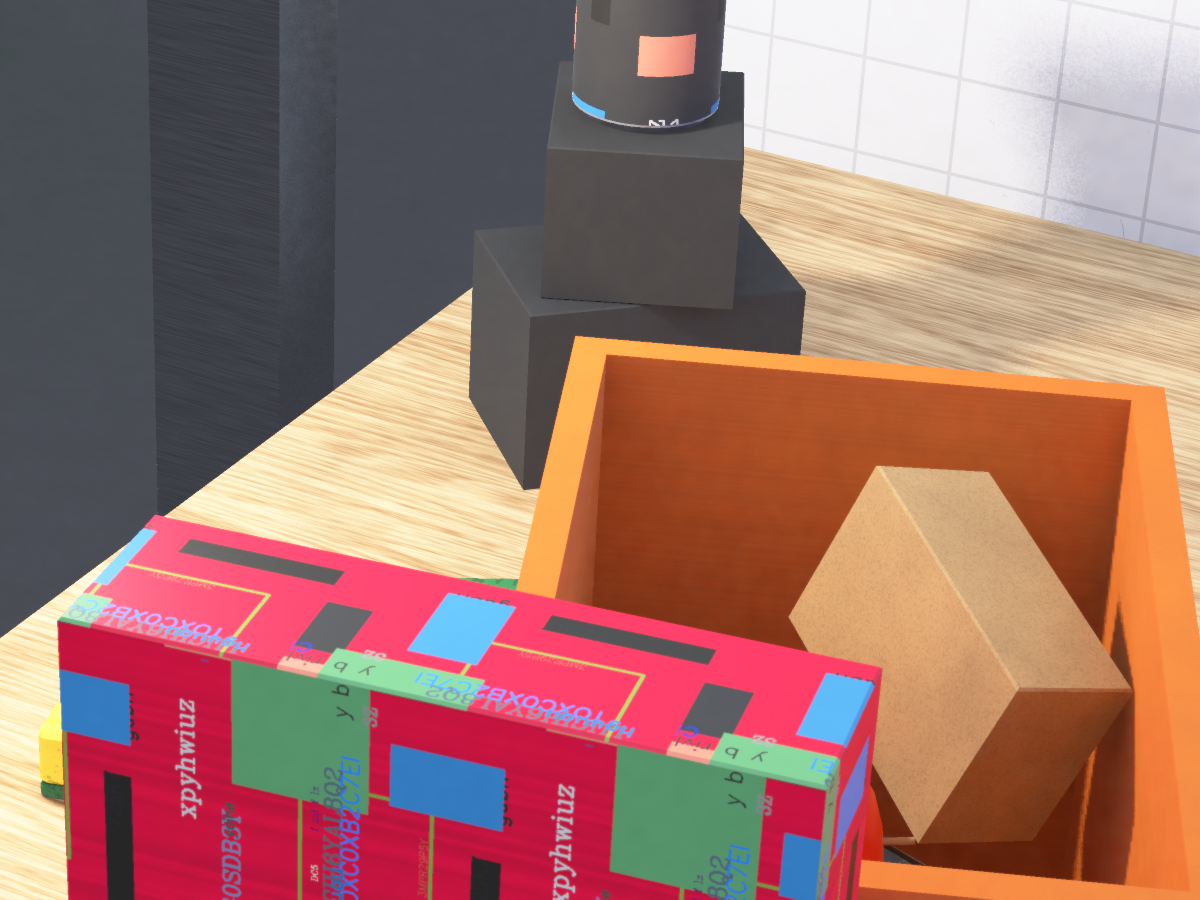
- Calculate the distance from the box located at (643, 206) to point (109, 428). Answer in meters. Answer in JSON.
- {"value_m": 1.50}
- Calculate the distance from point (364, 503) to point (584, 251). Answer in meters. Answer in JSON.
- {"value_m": 0.15}
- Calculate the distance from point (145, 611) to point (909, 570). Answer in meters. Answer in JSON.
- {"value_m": 0.32}
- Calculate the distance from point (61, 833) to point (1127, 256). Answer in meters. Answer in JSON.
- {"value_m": 0.75}
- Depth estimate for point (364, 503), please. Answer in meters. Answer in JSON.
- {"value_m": 1.40}
